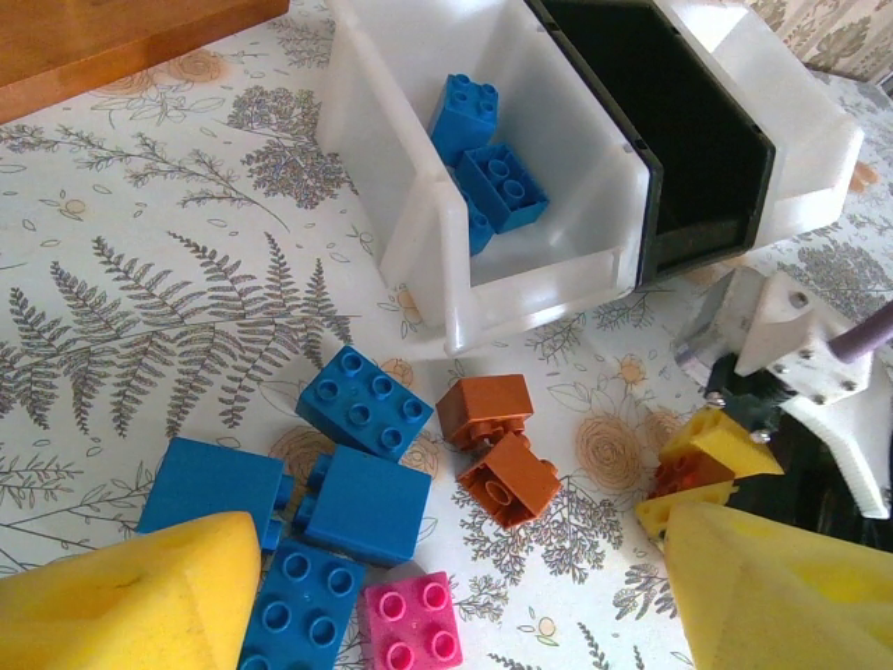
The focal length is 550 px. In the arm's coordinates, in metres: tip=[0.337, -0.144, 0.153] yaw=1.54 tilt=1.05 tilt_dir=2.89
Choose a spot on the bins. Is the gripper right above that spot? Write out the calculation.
Bins: at (419, 237)
Going straight down, the gripper lands at: (343, 605)
Gap right in the picture ≈ 0.013 m
Gap up in the picture ≈ 0.140 m
Picture right, in the arm's axes = (cos(yaw), sin(yaw)) = (cos(1.54), sin(1.54)) = (0.031, 1.000)
Picture up, in the arm's axes = (-sin(yaw), cos(yaw)) = (-1.000, 0.031)
Move = gap right × picture right + gap up × picture up = 0.013 × (0.031, 1.000) + 0.140 × (-1.000, 0.031) = (-0.140, 0.017) m
Goal = tip + move = (0.337, -0.144) + (-0.140, 0.017) = (0.197, -0.127) m
Distance to move = √((-0.140)² + 0.017²) = 0.141 m
Lined up (within 0.02 m)? 0.141 ≥ 0.02, so no
